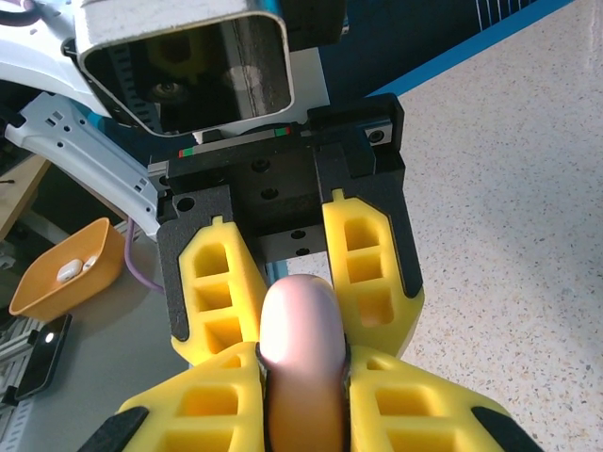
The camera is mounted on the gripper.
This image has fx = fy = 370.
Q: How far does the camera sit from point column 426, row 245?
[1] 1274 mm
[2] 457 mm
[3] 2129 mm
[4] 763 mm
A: 2
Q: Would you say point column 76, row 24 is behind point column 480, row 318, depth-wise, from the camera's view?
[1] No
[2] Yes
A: 1
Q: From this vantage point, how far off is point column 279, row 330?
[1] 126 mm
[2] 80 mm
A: 2
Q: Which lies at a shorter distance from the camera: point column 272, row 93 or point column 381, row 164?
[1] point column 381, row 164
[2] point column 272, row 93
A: 2
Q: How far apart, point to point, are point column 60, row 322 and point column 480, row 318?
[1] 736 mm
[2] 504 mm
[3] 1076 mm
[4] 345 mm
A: 1
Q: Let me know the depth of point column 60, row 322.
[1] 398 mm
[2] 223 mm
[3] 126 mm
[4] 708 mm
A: 4
